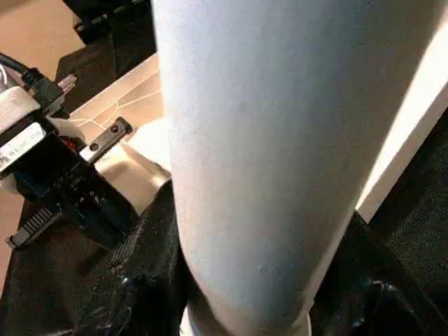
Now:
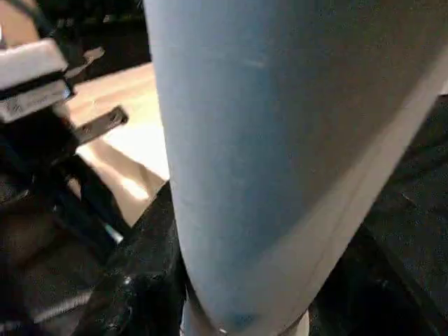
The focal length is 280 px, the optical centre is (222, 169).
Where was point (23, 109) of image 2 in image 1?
[8, 159]
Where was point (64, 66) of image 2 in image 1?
[35, 108]
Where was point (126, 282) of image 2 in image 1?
on the gripper
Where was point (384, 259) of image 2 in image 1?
on the gripper
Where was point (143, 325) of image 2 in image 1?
on the gripper
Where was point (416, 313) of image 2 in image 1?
on the gripper
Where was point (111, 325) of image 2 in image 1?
on the gripper
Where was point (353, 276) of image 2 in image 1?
on the gripper
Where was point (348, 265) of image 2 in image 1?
on the gripper
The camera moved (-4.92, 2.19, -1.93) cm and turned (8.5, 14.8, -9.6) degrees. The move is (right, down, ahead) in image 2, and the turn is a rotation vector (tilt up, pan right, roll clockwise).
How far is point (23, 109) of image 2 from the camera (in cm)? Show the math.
Same point in image 1: (8, 159)
Lens distortion: small
With the camera's turn undone = (8, 159) rotated by (-8.5, -14.8, 9.6) degrees = (-134, 151)
Disparity in x = -134 - 23 = -157 px
Pixels from centre = -134 - 222 = -356 px
Depth = (focal length * move right - pixels from centre * move ahead) / disparity = (280 * (-4.92) - (-356) * (-1.93)) / (-157) = (-1377.6 - 687.08) / (-157) = -2064.68 / (-157) = 13.2 cm
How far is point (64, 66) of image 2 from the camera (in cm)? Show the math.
Same point in image 1: (35, 108)
Lens distortion: small
With the camera's turn undone = (35, 108) rotated by (-8.5, -14.8, 9.6) degrees = (-71, 98)
Disparity in x = -71 - 64 = -135 px
Pixels from centre = -71 - 222 = -293 px
Depth = (focal length * move right - pixels from centre * move ahead) / disparity = (280 * (-4.92) - (-293) * (-1.93)) / (-135) = (-1377.6 - 565.49) / (-135) = -1943.09 / (-135) = 14.4 cm
